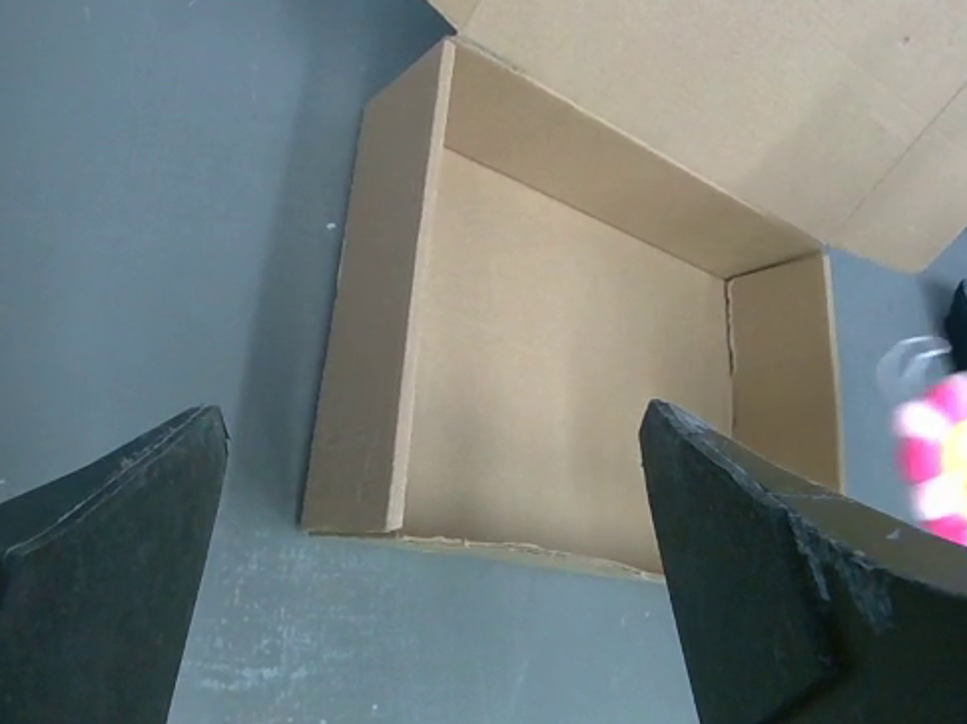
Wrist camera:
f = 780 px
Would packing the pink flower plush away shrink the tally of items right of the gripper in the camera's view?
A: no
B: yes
B: yes
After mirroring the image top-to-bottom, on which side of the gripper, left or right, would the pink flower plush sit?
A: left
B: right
B: right
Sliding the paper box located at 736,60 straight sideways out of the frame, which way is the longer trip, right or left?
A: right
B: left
B: left
